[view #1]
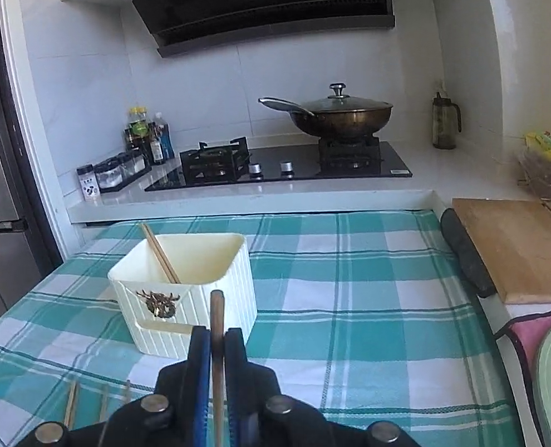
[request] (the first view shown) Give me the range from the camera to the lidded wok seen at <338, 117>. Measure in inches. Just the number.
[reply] 34.0
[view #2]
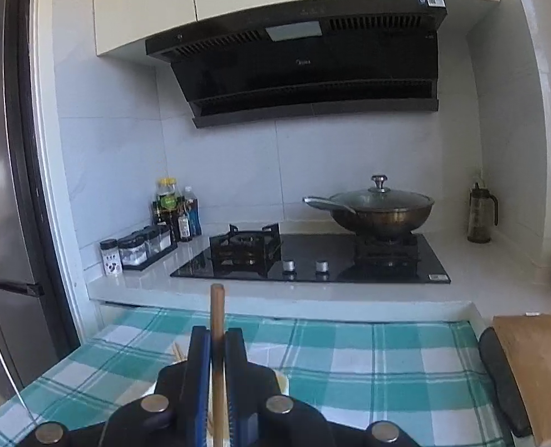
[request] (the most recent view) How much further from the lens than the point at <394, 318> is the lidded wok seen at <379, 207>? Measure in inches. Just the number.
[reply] 5.8
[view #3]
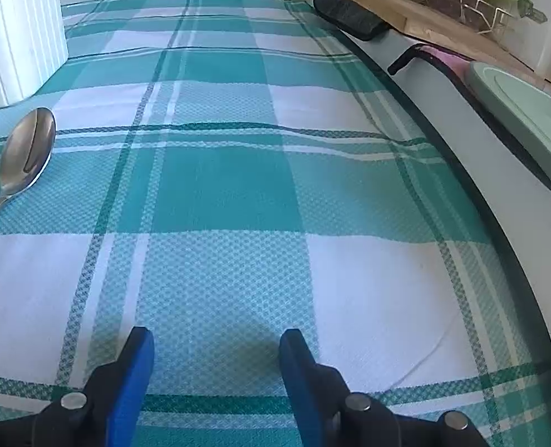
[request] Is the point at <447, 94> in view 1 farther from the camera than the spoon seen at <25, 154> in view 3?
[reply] Yes.
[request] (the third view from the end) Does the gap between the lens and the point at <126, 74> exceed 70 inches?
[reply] No.
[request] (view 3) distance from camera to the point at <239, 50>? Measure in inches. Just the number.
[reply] 13.1
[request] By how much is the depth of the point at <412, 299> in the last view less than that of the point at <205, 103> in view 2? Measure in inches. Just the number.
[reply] 40.0
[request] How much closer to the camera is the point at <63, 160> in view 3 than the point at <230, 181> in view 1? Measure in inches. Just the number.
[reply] 29.0
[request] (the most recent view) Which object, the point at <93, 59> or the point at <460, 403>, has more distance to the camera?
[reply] point at <93, 59>
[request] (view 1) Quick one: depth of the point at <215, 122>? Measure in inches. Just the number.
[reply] 52.1
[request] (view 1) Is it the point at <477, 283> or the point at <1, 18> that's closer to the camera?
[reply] point at <477, 283>
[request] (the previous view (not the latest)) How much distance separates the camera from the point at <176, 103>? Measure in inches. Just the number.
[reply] 51.2
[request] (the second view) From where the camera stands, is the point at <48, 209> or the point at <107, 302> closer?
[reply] point at <48, 209>
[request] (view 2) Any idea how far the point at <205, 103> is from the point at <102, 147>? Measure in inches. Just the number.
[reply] 15.8
